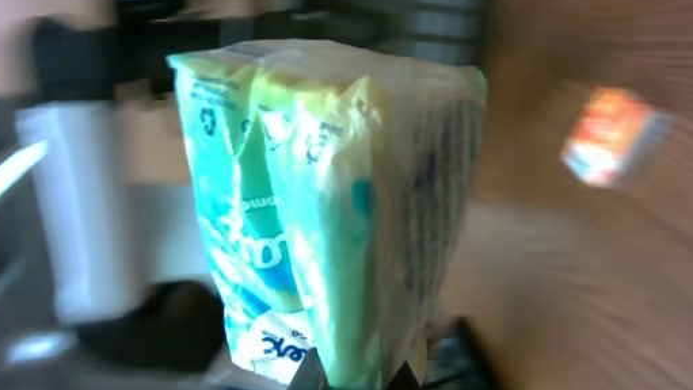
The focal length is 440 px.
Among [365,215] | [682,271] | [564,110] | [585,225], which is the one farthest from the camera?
[564,110]

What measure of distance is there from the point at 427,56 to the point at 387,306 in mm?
556

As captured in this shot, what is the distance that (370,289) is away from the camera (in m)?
0.069

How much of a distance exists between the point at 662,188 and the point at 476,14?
1.167ft

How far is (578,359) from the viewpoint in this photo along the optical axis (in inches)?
15.48

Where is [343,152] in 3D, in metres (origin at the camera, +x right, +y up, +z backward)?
(0.000, 0.006, -0.062)

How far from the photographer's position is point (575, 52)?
42.2 centimetres

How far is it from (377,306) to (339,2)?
19.21 inches

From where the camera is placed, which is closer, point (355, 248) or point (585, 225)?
point (355, 248)

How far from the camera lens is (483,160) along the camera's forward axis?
584 millimetres

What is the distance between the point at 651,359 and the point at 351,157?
0.371 meters

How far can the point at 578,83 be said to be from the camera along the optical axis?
41.7 centimetres

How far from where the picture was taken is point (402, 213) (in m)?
0.072

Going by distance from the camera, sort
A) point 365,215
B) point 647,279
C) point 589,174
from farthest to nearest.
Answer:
point 589,174
point 647,279
point 365,215

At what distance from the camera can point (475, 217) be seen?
0.596 m

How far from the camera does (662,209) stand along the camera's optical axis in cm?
32.0

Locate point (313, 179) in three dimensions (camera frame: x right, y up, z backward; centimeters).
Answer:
(-0.5, 0.2, -6.4)

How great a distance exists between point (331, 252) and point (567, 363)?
1.417 feet

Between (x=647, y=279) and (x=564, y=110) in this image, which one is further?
(x=564, y=110)

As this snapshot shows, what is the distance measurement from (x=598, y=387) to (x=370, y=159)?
1.354 ft

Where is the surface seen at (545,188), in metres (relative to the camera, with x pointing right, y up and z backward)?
(0.211, 0.006, -0.455)

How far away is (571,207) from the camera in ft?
1.359
